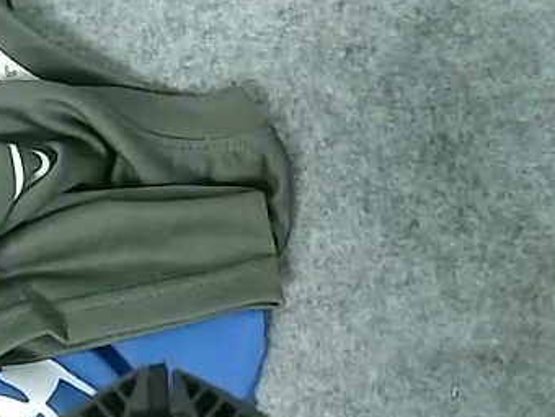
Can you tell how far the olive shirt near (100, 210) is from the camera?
Maybe 258 mm.
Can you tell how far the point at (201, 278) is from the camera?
Maybe 258 mm.
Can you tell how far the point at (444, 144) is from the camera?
Maybe 292 mm.
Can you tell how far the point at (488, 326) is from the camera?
Maybe 283 mm.
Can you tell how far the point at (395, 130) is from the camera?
Maybe 293 mm.
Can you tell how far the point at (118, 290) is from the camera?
Maybe 254 mm.
